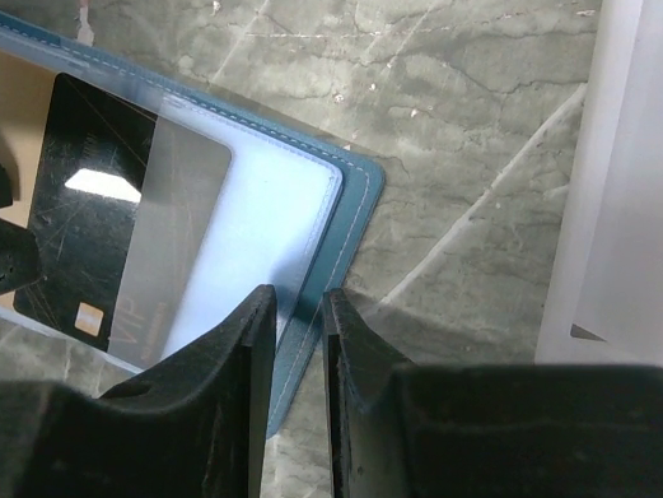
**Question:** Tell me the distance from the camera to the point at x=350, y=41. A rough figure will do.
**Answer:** 13 cm

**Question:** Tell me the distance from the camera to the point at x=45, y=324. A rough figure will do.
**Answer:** 17 cm

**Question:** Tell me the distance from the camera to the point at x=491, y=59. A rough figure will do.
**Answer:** 12 cm

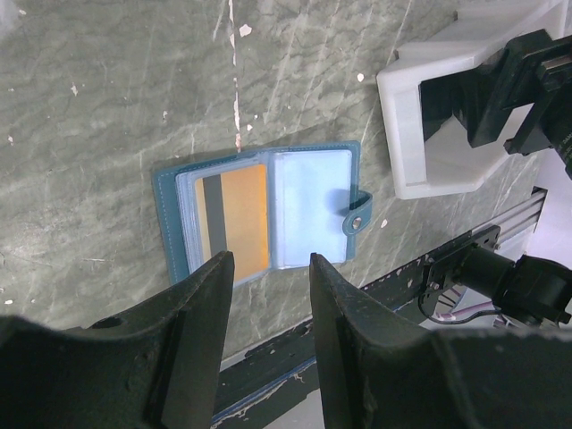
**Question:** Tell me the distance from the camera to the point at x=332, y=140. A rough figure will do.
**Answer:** 29 cm

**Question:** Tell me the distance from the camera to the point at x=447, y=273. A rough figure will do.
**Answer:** 50 cm

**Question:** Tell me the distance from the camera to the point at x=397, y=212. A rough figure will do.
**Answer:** 39 cm

